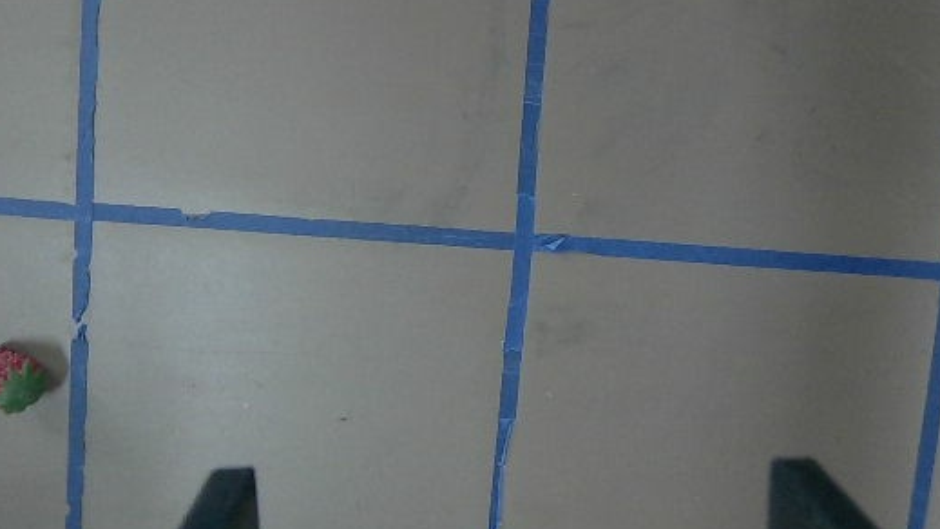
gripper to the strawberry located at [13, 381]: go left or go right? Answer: left
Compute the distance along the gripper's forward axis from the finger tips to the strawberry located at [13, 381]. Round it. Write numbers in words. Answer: twenty-eight centimetres
